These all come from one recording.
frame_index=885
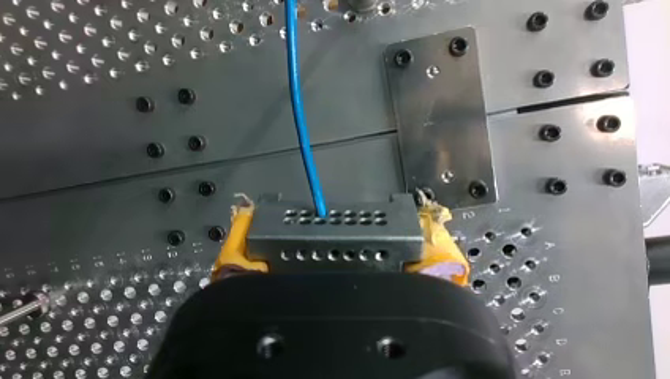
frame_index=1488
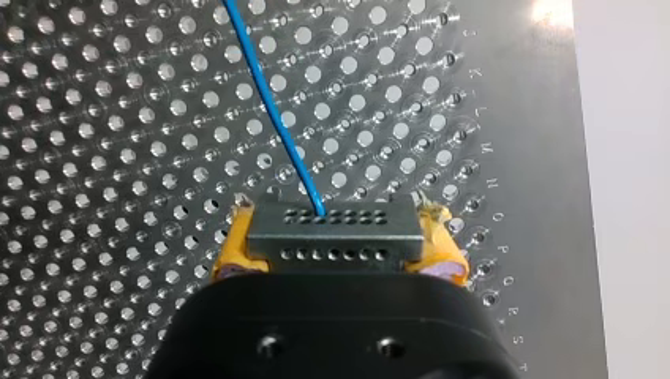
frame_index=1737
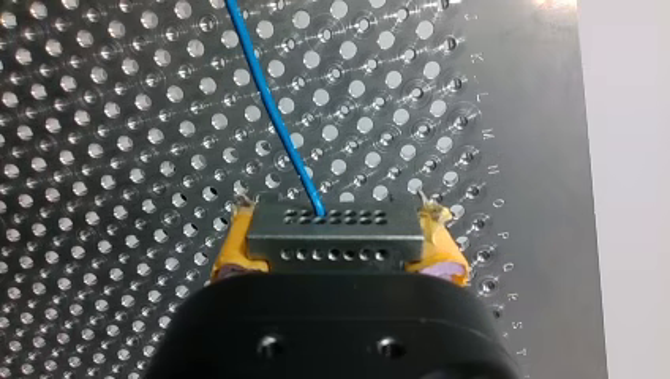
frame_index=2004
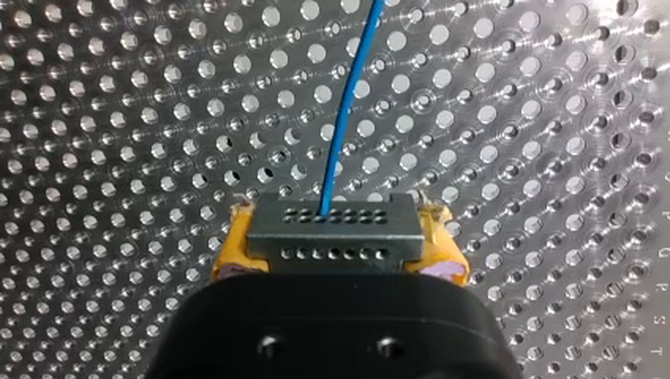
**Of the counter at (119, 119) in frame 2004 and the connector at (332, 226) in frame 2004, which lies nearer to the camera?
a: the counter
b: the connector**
b

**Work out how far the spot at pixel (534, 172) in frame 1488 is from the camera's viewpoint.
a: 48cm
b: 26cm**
b

